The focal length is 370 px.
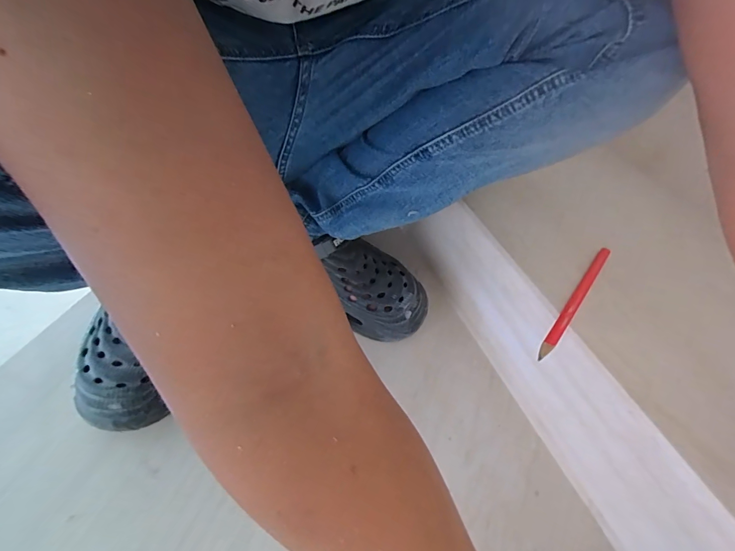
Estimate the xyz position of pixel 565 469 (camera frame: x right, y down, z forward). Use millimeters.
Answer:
(221, 217, 409)

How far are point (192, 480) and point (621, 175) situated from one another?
0.623 m

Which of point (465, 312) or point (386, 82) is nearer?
point (386, 82)

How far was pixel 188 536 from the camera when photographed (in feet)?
1.154

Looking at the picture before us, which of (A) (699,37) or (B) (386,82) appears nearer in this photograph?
(A) (699,37)

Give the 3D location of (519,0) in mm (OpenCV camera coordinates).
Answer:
(105, -189, 251)

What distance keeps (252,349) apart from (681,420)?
1.068ft

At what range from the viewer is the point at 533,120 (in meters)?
0.283

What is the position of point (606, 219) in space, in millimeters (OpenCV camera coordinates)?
(282, -67, 431)

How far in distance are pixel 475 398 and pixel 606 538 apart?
18.1cm

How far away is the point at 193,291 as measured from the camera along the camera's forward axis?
147 millimetres

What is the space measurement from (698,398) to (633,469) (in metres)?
0.081

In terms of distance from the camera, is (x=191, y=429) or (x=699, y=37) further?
(x=699, y=37)

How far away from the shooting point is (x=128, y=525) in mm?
355

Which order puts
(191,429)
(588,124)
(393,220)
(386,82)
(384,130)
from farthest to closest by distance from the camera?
(393,220) → (384,130) → (386,82) → (588,124) → (191,429)

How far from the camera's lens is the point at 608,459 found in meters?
0.345

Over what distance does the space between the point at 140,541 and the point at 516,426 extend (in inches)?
16.23

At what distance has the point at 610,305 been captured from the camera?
13.74 inches

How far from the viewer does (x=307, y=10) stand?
24.5 centimetres

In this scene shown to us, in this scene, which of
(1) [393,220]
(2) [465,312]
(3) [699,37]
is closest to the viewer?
(3) [699,37]

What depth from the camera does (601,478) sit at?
0.359m

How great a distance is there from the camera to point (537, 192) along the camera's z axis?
1.480 ft

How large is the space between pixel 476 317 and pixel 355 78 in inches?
13.04
